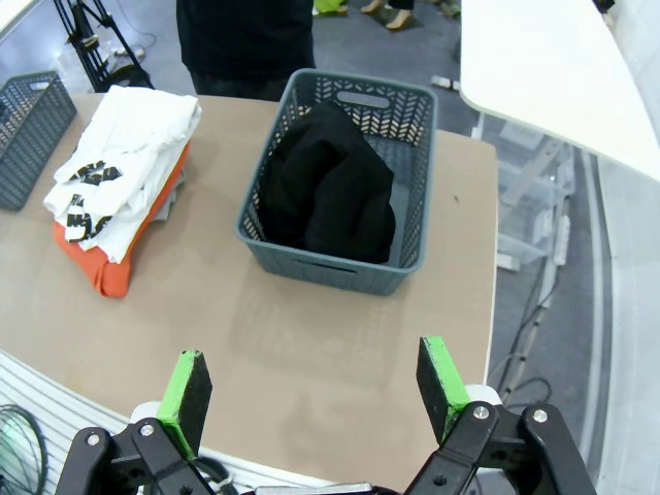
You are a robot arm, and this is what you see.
the black garment, width
I need it in cm.

The true width of the black garment is 16.4 cm.

Could you estimate how far the black garment is from the camera, in cm?

The black garment lies at roughly 41.8 cm from the camera.

